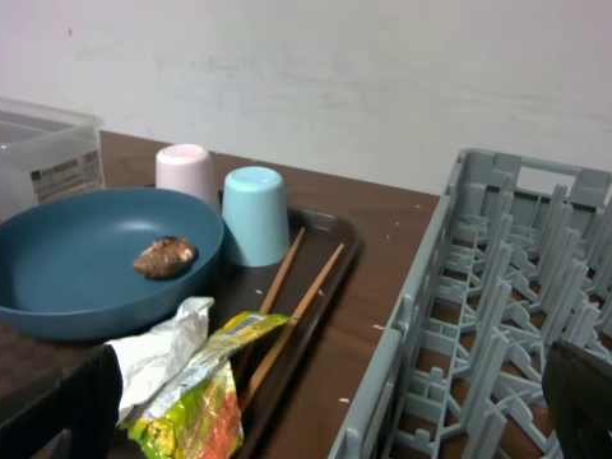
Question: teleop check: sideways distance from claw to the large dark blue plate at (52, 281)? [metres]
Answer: 0.256m to the left, approximately.

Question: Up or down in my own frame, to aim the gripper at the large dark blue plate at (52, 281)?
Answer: Shift down.

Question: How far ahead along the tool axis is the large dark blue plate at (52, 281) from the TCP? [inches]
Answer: Something like 9.6in.

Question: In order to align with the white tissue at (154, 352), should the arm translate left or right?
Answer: Easy: left.

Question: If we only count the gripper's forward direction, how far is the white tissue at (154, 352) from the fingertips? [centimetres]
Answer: I'd say 13.6cm.

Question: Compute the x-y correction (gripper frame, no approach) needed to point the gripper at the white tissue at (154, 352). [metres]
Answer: It's 0.117m to the left and 0.113m down in the gripper's frame.

